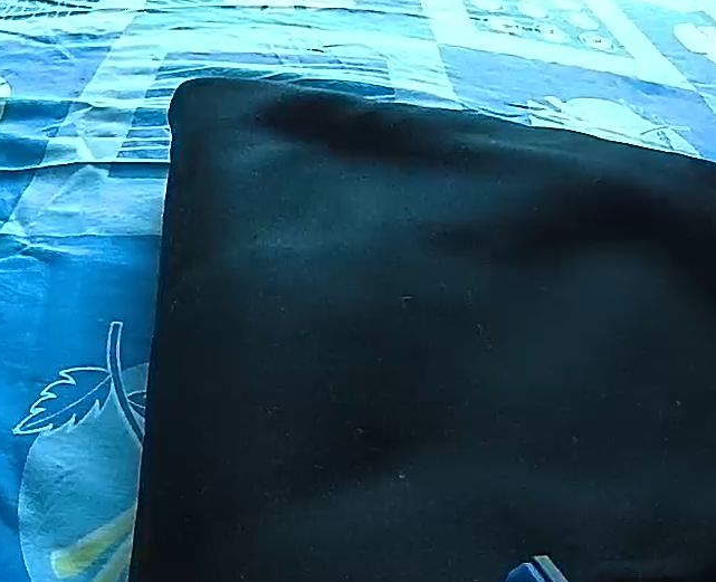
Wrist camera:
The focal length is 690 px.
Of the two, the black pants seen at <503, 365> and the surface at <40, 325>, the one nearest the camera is the black pants seen at <503, 365>.
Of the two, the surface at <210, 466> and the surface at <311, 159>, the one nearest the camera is the surface at <210, 466>.
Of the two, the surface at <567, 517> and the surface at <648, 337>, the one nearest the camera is the surface at <567, 517>.
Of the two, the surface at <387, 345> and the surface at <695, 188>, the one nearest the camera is the surface at <387, 345>.
